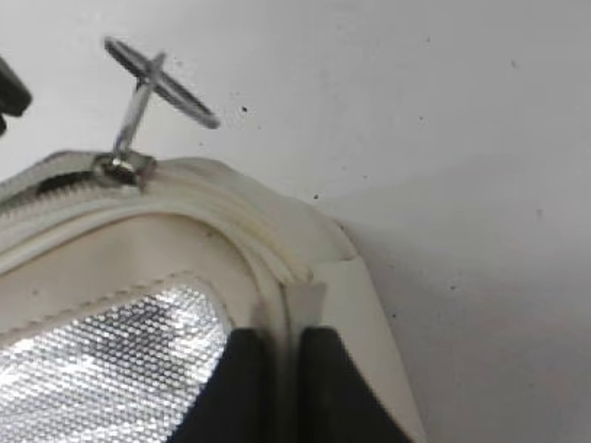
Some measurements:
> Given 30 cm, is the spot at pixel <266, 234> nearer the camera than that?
yes
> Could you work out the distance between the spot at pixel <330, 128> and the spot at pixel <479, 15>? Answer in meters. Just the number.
0.063
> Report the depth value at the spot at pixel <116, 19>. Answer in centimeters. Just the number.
27.4
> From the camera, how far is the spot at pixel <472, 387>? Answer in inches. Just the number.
9.5
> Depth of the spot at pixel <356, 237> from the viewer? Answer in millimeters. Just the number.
252
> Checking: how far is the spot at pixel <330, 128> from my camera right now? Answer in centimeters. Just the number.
25.5
